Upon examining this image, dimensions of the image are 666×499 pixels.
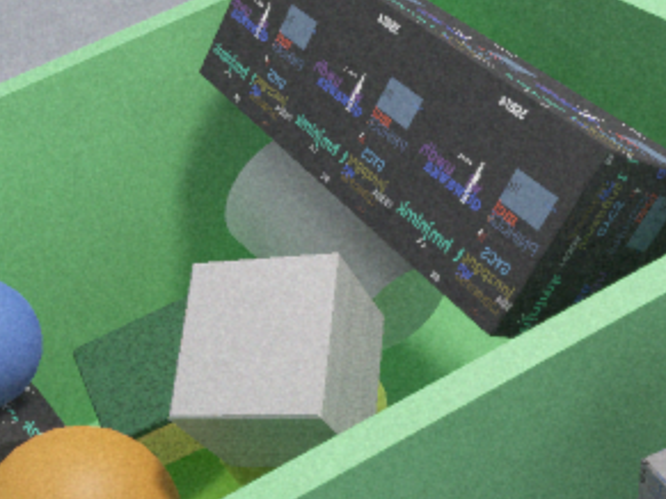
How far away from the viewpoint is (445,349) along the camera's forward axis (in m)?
0.665

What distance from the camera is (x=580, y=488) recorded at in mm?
398

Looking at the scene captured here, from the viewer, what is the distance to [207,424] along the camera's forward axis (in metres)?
0.384

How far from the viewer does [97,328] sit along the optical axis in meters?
0.619

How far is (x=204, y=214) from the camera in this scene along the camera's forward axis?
0.622m

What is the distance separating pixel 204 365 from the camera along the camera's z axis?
387 mm

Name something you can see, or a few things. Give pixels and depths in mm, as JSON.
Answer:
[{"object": "box", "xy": [447, 138], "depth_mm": 429}, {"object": "block", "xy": [275, 358], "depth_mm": 379}]
